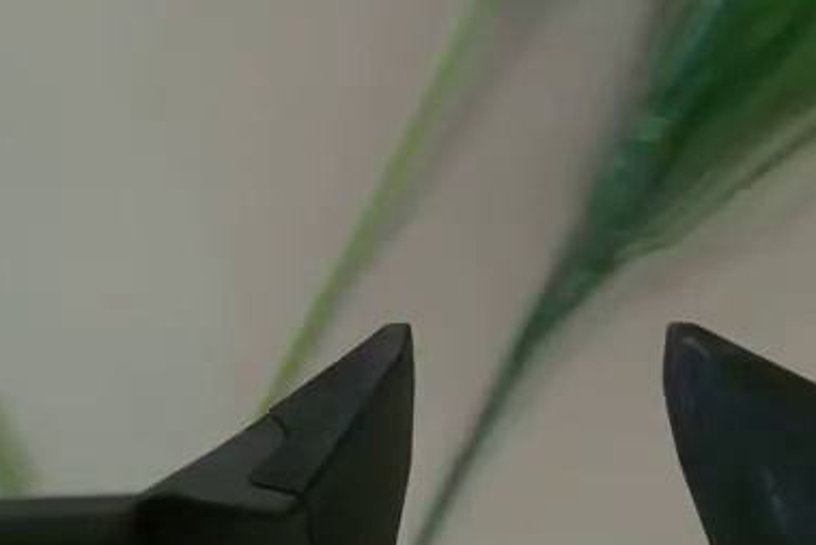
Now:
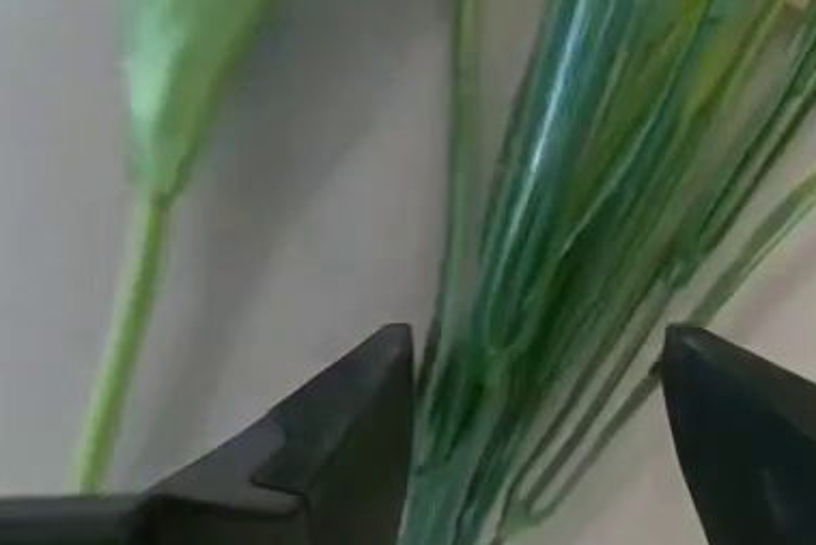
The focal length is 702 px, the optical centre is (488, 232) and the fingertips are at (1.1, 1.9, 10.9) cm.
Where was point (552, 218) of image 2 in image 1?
[717, 40]
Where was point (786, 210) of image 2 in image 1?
out of view
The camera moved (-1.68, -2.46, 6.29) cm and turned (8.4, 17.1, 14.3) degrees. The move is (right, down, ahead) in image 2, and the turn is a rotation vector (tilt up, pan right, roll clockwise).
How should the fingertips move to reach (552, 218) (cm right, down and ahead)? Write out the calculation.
Same point in image 1: (717, 40)
Lens distortion: small
With the camera's turn undone = (717, 40) rotated by (-8.4, -17.1, -14.3) degrees = (460, 131)
Shift in x = 460 − 552 = -92 px
Pixels from centre = 460 − 488 = -28 px
Depth = (focal length × move right − pixels from centre × move ahead) ÷ shift = (702 × (-1.68) − (-28) × 6.29) ÷ (-92) = (-1179.36 − (-176.12)) ÷ (-92) = -1003.24 ÷ (-92) = 10.9 cm
Right of the camera = (x − centre x) × depth ÷ focal length = (552 − 488) × 10.9 ÷ 702 = 1.0 cm
Down from the camera = (y − centre y) × depth ÷ focal length = (218 − 232) × 10.9 ÷ 702 = -0.2 cm
Offset = (right, down, depth) − fingertips = (1.0, -0.2, 10.9) − (1.1, 1.9, 10.9) = (-0.1, -2.1, 0.0) cm
Is that point where the fingertips would close? no
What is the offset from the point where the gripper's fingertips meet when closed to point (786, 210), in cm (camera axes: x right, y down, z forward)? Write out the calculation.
Same point in image 1: out of view, so can't triangulate
Depth by eye ≈ 12.6 cm
Right of the camera = (x − centre x) × depth ÷ focal length = (786 − 488) × 12.6 ÷ 702 = 5.3 cm
Down from the camera = (y − centre y) × depth ÷ focal length = (210 − 232) × 12.6 ÷ 702 = -0.4 cm
Offset = (right, down, depth) − fingertips = (5.3, -0.4, 12.6) − (1.1, 1.9, 10.9) = (4.2, -2.3, 1.7) cm
Is that point where the fingertips would close? no
